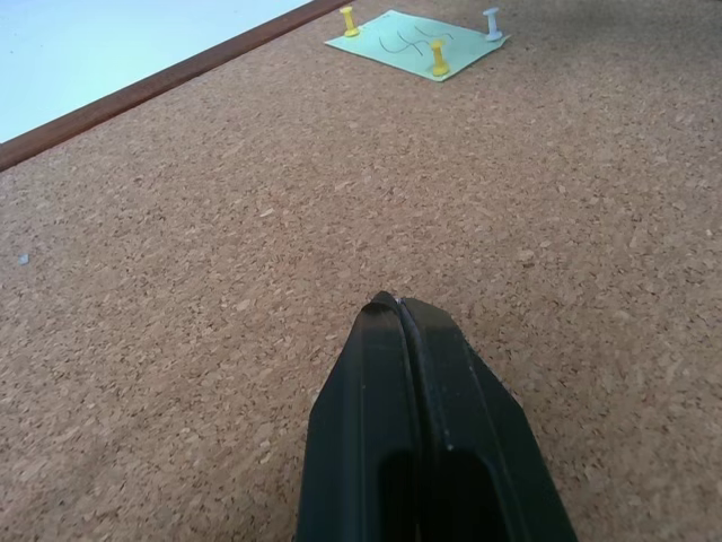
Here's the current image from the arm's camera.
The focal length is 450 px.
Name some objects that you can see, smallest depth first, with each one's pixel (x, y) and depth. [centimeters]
1. yellow push pin: [440, 68]; 18.4 cm
2. light blue push pin: [494, 34]; 20.0 cm
3. green paper note: [401, 41]; 21.2 cm

